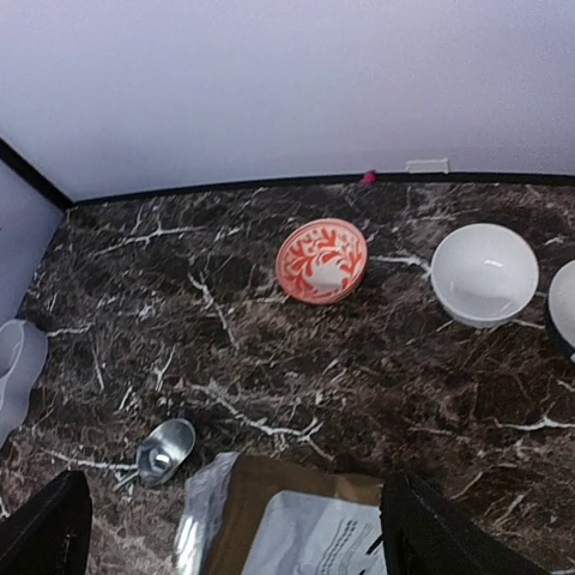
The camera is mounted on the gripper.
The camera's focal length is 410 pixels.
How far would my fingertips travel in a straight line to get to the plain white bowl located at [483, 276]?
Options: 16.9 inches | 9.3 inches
16.9 inches

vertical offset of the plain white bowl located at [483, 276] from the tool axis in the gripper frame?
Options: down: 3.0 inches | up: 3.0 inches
down: 3.0 inches

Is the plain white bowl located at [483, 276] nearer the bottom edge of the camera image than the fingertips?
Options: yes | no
no

